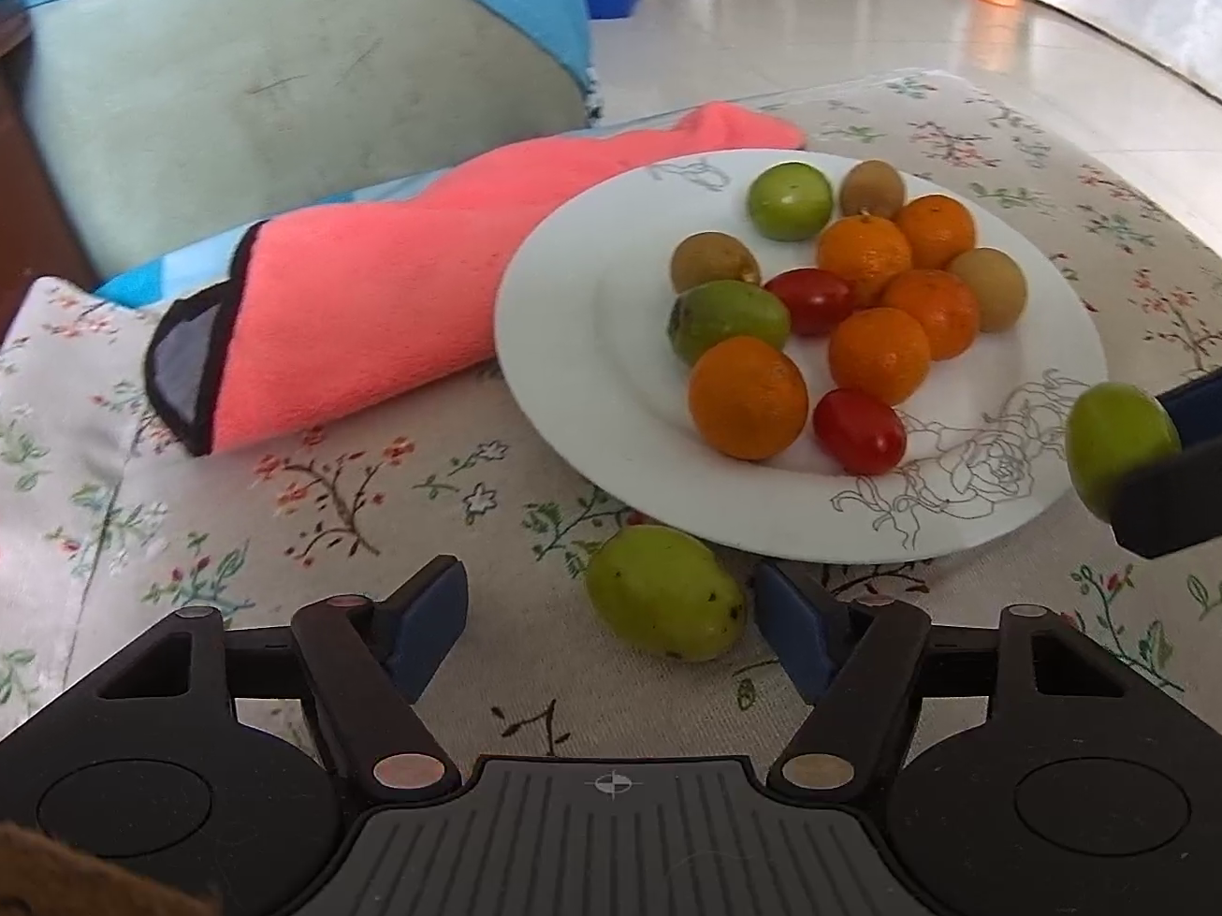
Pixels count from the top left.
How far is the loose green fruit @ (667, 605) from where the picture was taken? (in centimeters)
14.3
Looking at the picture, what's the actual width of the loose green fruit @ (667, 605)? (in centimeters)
3.5
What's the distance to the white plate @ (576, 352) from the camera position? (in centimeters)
21.2
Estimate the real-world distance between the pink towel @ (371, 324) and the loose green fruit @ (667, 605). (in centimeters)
13.7
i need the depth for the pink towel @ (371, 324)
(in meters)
0.219
